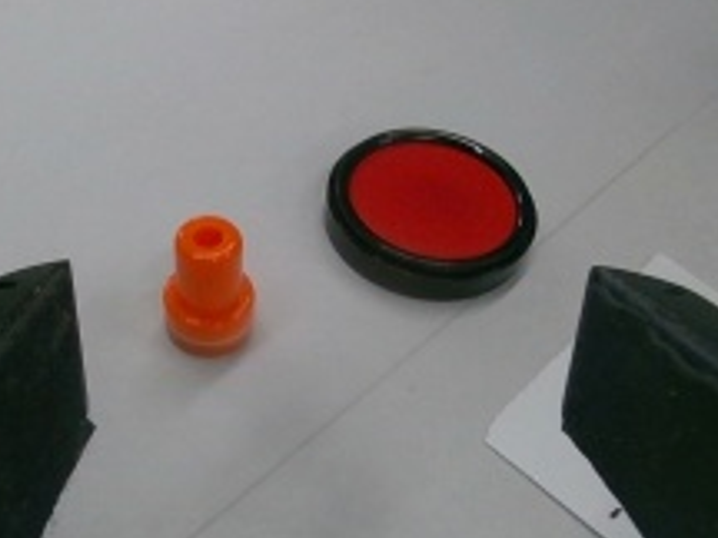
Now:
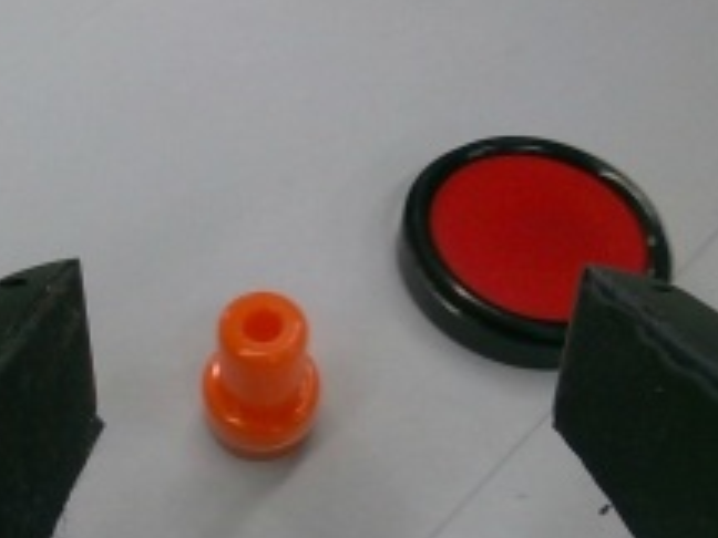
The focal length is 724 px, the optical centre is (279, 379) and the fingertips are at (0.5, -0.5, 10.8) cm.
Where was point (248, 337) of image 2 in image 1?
[197, 245]
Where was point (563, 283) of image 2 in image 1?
[451, 234]
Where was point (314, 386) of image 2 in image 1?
[251, 299]
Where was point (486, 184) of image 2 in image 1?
[395, 163]
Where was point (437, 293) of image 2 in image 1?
[353, 244]
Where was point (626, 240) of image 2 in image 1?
[502, 205]
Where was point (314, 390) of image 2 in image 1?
[251, 301]
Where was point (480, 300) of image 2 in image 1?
[384, 245]
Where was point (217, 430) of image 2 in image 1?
[174, 330]
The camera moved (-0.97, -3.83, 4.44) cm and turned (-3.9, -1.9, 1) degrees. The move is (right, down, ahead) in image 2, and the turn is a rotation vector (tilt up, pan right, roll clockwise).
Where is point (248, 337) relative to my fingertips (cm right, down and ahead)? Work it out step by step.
Same point in image 1: (197, 245)
Lens distortion: small
With the camera's turn undone = (197, 245) rotated by (3.9, 1.9, -1) degrees = (217, 195)
Disparity in y = 195 - 337 = -142 px
Pixels from centre = 195 - 379 = -184 px
Depth = (focal length * move down - pixels from centre * move ahead) / disparity = (724 * (-3.83) - (-184) * 4.44) / (-142) = (-2772.92 - (-816.96)) / (-142) = -1955.96 / (-142) = 13.8 cm
Right of the camera = (x - centre x) * depth / focal length = (248 - 279) * 13.8 / 724 = -0.6 cm
Down from the camera = (y - centre y) * depth / focal length = (337 - 379) * 13.8 / 724 = -0.8 cm
Offset = (right, down, depth) - fingertips = (-0.6, -0.8, 13.8) - (0.5, -0.5, 10.8) = (-1.1, -0.3, 3.0) cm
Between the fingers? no
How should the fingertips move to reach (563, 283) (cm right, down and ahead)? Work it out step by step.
Same point in image 1: (451, 234)
Lens distortion: small
With the camera's turn undone = (451, 234) rotated by (3.9, 1.9, -1) degrees = (477, 177)
Disparity in y = 177 - 283 = -106 px
Pixels from centre = 177 - 379 = -202 px
Depth = (focal length * move down - pixels from centre * move ahead) / disparity = (724 * (-3.83) - (-202) * 4.44) / (-106) = (-2772.92 - (-896.88)) / (-106) = -1876.04 / (-106) = 17.7 cm
Right of the camera = (x - centre x) * depth / focal length = (563 - 279) * 17.7 / 724 = 6.9 cm
Down from the camera = (y - centre y) * depth / focal length = (283 - 379) * 17.7 / 724 = -2.3 cm
Offset = (right, down, depth) - fingertips = (6.9, -2.3, 17.7) - (0.5, -0.5, 10.8) = (6.4, -1.8, 6.9) cm
Between the fingers? no
